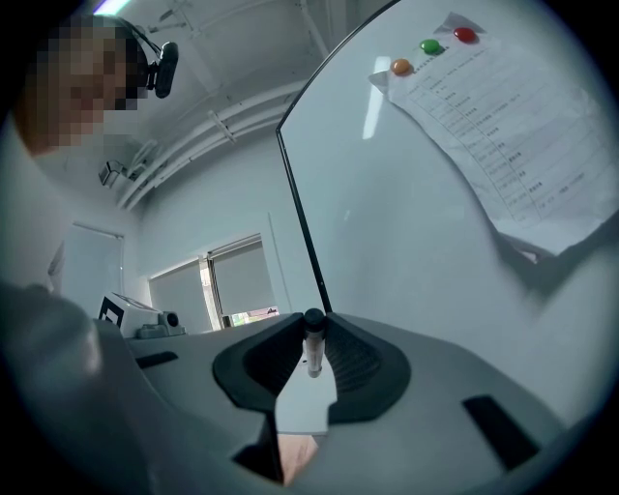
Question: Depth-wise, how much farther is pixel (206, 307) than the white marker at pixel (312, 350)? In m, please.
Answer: Around 1.18m.

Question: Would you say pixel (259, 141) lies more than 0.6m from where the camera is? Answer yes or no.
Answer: Yes.

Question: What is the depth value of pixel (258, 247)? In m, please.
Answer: Around 1.31m.

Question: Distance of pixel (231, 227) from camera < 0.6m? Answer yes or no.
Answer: No.

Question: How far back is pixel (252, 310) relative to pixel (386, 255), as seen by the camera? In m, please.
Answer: Around 1.06m.

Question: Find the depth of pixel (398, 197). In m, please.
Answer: Around 0.16m.

